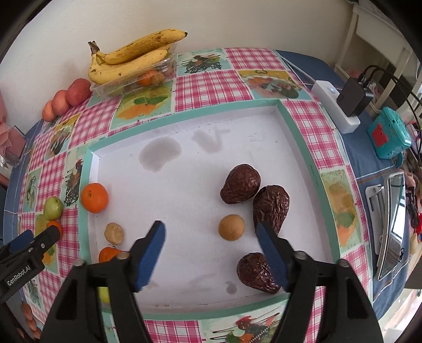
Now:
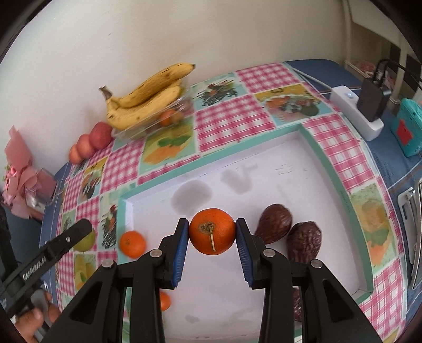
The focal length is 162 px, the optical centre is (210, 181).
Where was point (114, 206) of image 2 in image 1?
[80, 160]
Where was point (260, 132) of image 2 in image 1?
[238, 101]
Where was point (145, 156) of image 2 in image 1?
[119, 112]
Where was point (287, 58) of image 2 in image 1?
[278, 48]
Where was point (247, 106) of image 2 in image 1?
[229, 79]
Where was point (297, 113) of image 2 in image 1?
[276, 93]
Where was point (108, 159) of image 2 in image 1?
[81, 115]
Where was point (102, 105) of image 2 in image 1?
[86, 62]
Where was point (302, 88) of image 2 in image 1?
[286, 75]
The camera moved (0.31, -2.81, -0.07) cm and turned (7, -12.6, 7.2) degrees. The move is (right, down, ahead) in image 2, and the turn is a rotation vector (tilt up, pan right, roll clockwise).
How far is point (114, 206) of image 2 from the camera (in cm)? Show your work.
In image 1: (80, 160)
Lens distortion: too large to triangulate
Estimated depth ~ 27.0 cm
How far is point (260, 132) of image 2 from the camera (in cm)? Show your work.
In image 1: (238, 101)
Lens distortion: too large to triangulate
Estimated depth ~ 22.4 cm
